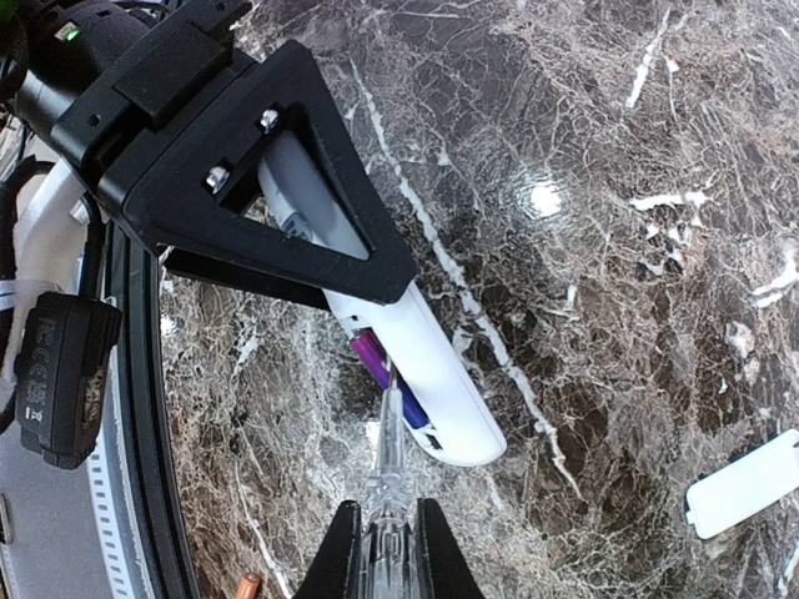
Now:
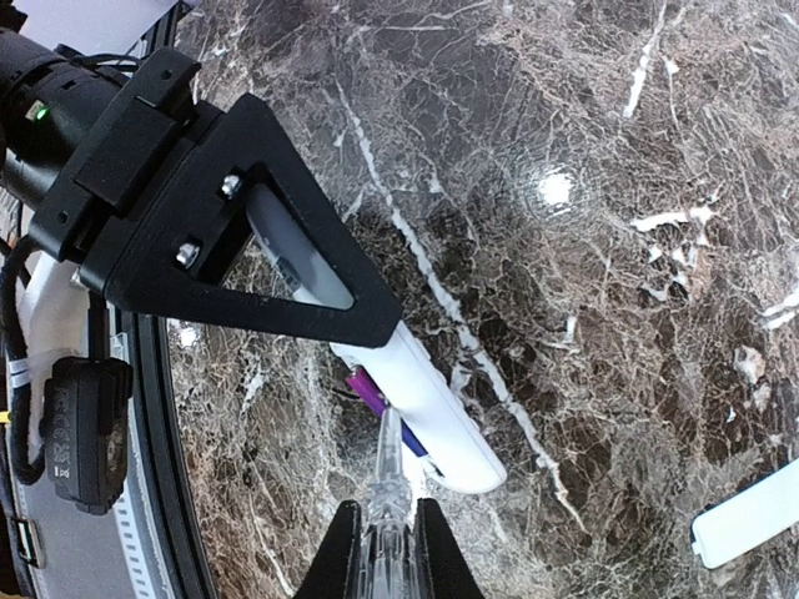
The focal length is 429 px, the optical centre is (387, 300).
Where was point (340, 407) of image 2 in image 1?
[337, 370]
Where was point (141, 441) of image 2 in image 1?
[123, 407]
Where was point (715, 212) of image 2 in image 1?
[709, 197]
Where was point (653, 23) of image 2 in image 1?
[657, 26]
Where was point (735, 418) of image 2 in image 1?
[727, 390]
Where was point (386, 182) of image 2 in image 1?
[395, 154]
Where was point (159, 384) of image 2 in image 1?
[146, 350]
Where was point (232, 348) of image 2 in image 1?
[228, 311]
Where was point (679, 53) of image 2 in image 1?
[680, 54]
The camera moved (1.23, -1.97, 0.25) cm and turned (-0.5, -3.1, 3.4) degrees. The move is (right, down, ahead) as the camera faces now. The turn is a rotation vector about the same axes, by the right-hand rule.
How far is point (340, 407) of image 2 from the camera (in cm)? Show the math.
Same point in image 1: (337, 370)
Lens distortion: small
Without the rotation = (337, 370) rotated by (0.5, 3.1, -3.4) degrees = (365, 368)
Disparity in y = 368 - 407 = -39 px
Pixels from centre = 368 - 300 = 68 px
Depth = (focal length × move down - pixels from centre × move ahead) / disparity = (429 × (-1.97) - 68 × 0.25) / (-39) = (-845.13 - 17) / (-39) = -862.13 / (-39) = 22.1 cm
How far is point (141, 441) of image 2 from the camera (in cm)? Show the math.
Same point in image 1: (123, 407)
Lens distortion: too large to triangulate
Depth ≈ 28.7 cm
